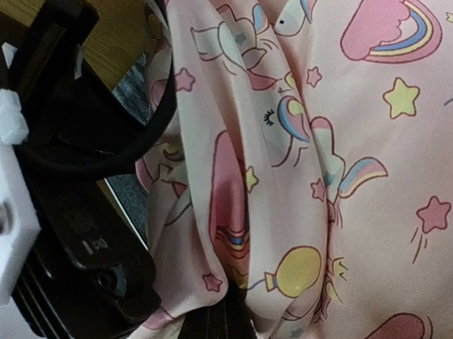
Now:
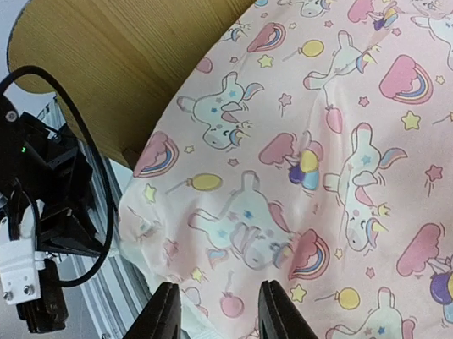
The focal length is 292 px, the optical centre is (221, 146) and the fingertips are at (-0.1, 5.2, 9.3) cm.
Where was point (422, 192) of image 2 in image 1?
[406, 252]
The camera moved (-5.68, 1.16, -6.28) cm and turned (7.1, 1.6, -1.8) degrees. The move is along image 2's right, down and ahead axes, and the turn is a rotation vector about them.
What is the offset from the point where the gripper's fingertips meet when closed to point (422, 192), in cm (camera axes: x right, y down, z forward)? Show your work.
Match in image 1: (406, 252)
Lens distortion: large, but it mostly cancels out here
Without the rotation = (406, 252) rotated by (-7.1, -1.6, 1.8) degrees = (401, 299)
Parallax in y = 299 − 192 = 107 px
Pixels from centre = 299 − 146 = 153 px
Depth = (focal length × move down − pixels from centre × move ahead) / parallax = (292 × 1.16 − 153 × (-6.28)) / 107 = (338.72 − (-960.84)) / 107 = 1299.56 / 107 = 12.1 cm
Right of the camera ≈ 10.1 cm
Down from the camera ≈ 2.3 cm
From the fingertips = (right, down, depth) − fingertips = (10.1, 2.3, 12.1) − (-0.1, 5.2, 9.3) = (10.2, -2.9, 2.8) cm
Would the fingertips close on that exact spot? no
